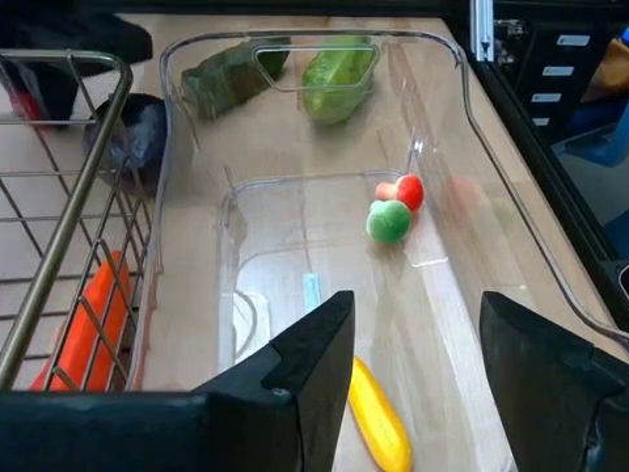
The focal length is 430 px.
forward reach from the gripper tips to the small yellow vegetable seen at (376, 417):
2.7 in
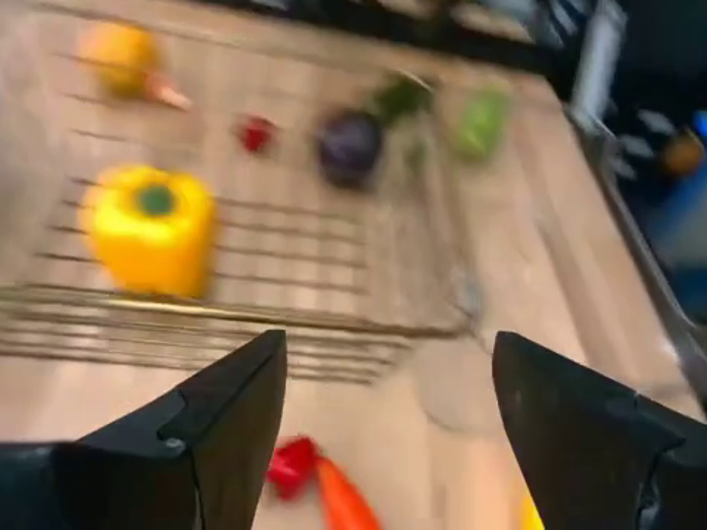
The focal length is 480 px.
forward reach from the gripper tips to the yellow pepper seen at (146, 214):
6.9 in
